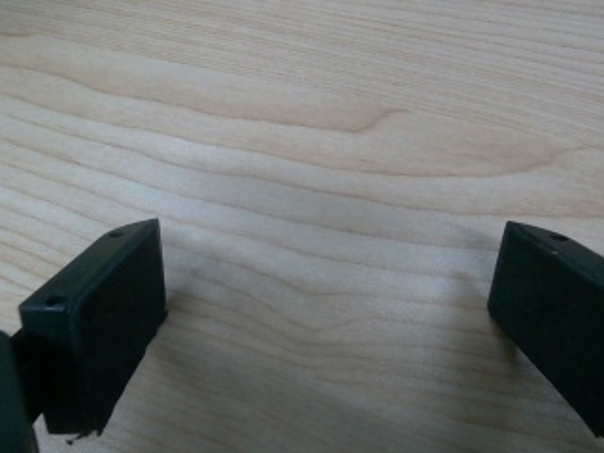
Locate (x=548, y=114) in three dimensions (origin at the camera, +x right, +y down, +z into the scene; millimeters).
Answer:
(78, -36, 132)

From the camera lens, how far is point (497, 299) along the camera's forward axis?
9.8 centimetres

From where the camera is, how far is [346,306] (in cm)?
10.1

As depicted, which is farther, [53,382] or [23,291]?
[23,291]

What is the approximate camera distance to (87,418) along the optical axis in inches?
2.38

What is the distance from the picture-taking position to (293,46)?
145 mm

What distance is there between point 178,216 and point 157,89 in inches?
1.96

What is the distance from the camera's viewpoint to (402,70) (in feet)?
0.459

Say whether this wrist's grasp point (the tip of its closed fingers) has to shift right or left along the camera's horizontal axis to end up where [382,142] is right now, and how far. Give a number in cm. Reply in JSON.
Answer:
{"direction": "right", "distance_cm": 2.0}

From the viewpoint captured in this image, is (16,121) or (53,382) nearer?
(53,382)

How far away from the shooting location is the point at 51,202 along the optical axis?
113 millimetres

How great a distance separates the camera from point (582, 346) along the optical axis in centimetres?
6.8

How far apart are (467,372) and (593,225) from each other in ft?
0.186

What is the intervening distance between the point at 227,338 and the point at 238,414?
1.7cm

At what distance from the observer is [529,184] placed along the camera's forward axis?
11.9 cm

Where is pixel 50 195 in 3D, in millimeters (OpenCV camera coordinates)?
(-72, -9, 114)

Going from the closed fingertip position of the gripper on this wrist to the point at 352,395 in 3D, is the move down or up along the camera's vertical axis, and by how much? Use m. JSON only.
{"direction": "down", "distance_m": 0.031}

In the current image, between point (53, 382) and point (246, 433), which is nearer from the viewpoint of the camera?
point (53, 382)

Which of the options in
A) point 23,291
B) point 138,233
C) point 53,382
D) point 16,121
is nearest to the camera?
point 53,382

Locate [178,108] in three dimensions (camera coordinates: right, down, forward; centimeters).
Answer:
(-4.0, -3.8, 13.0)

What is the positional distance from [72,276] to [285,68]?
0.336 ft

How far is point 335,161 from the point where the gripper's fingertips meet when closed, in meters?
0.028

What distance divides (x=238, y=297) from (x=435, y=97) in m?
0.090

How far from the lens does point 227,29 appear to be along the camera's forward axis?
0.148 m

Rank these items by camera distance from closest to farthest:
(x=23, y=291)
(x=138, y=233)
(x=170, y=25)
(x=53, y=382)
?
(x=53, y=382) → (x=138, y=233) → (x=23, y=291) → (x=170, y=25)

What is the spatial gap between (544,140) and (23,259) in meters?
0.153

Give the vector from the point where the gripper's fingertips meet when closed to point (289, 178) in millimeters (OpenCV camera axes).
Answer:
(-8, -20, 6)
